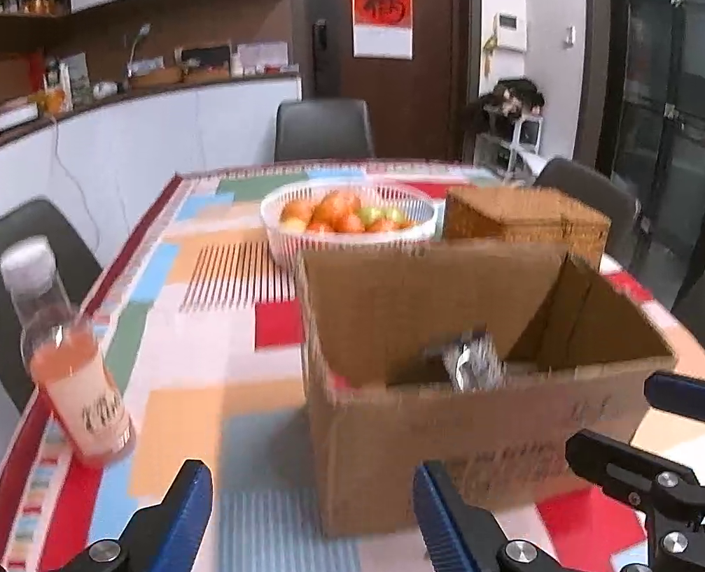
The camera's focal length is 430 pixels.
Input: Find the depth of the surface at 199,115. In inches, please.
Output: 68.4 in
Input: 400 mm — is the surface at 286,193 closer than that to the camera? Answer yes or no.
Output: no
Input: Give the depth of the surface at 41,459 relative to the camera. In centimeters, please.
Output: 29.2 cm
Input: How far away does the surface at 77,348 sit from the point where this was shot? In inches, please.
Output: 10.2 in
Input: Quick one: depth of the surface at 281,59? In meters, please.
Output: 1.889 m
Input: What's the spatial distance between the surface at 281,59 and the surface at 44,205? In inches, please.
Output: 59.6 in
